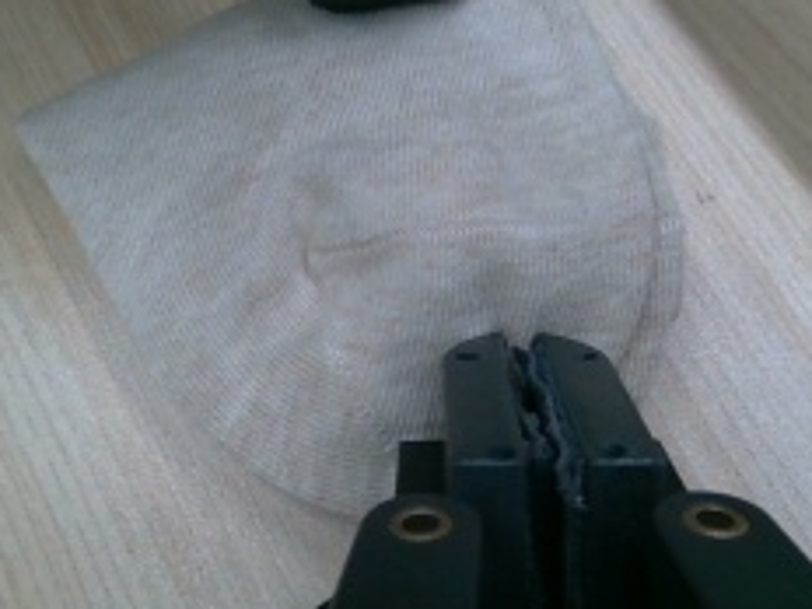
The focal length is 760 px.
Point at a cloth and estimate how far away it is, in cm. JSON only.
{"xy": [358, 187], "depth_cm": 9.1}
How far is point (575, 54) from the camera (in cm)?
9.7
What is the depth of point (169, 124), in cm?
11.5
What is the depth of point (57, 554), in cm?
11.3
